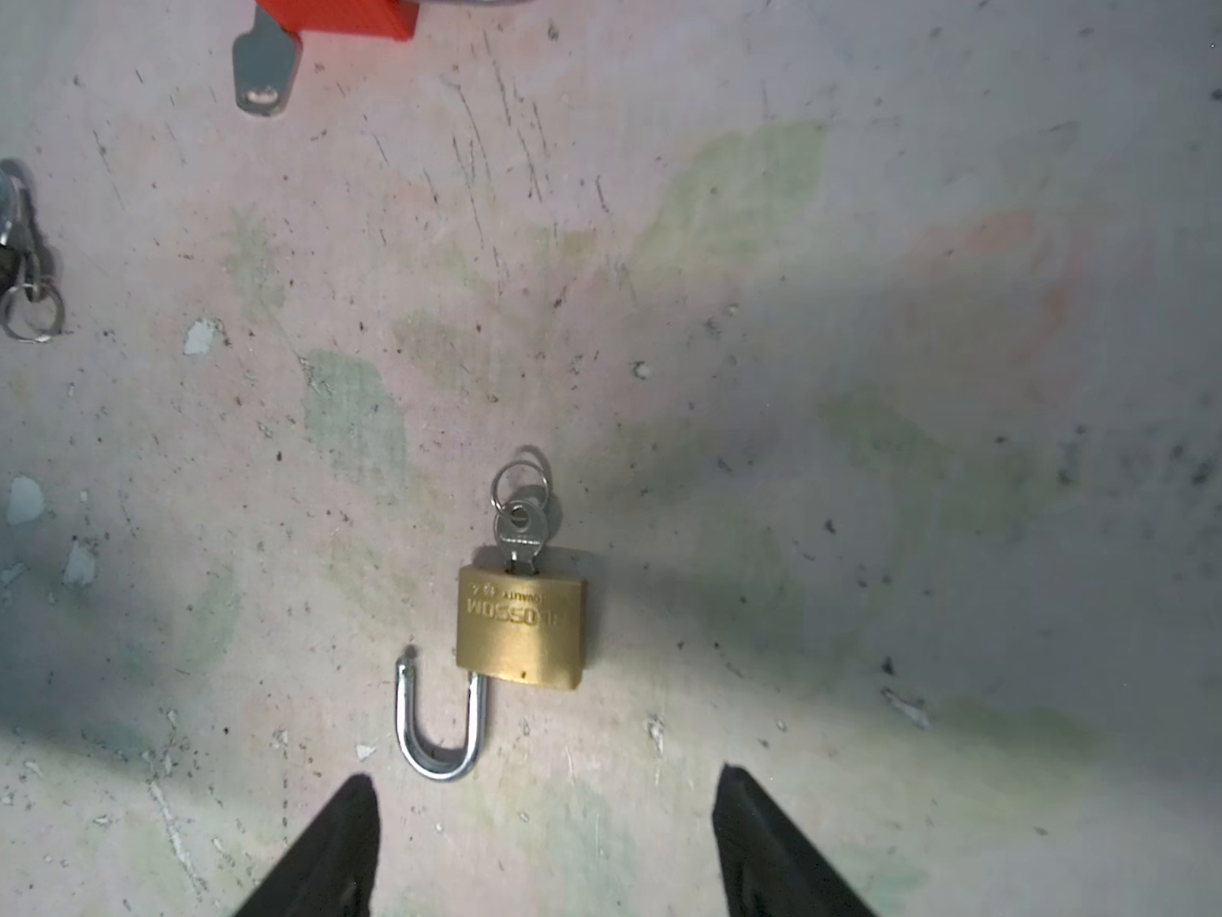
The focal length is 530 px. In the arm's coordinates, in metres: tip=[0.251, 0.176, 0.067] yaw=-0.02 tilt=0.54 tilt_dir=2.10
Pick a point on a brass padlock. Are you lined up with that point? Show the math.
Brass padlock: at (521, 628)
Where the gripper would land: (594, 687)
Gap right in the picture ≈ -0.017 m
Gap up in the picture ≈ 0.018 m
Picture right, in the arm's axes = (cos(yaw), sin(yaw)) = (cos(-0.02), sin(-0.02)) = (1.000, -0.020)
Picture up, in the arm's axes = (-sin(yaw), cos(yaw)) = (0.020, 1.000)
Move = gap right · picture right + gap up · picture up = -0.017 · (1.000, -0.020) + 0.018 · (0.020, 1.000) = (-0.017, 0.018) m
Goal = tip + move = (0.251, 0.176) + (-0.017, 0.018) = (0.234, 0.194) m
Length of the move = √((-0.017)² + 0.018²) = 0.025 m
Lined up (within 0.02 m)? 0.025 ≥ 0.02, so no
